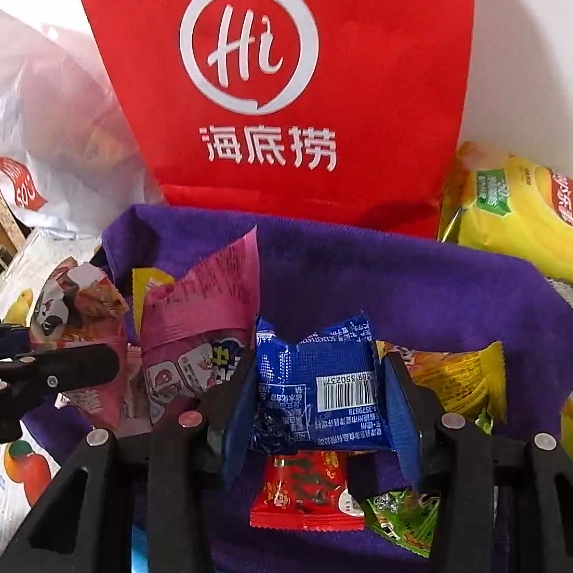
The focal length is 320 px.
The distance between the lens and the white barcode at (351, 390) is 10 centimeters.
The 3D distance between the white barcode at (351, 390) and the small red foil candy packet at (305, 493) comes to 7 centimeters.
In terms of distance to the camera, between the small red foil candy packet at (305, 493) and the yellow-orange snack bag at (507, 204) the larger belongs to the yellow-orange snack bag.
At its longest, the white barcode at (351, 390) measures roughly 2 centimeters.
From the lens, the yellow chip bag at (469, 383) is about 12 centimeters away.
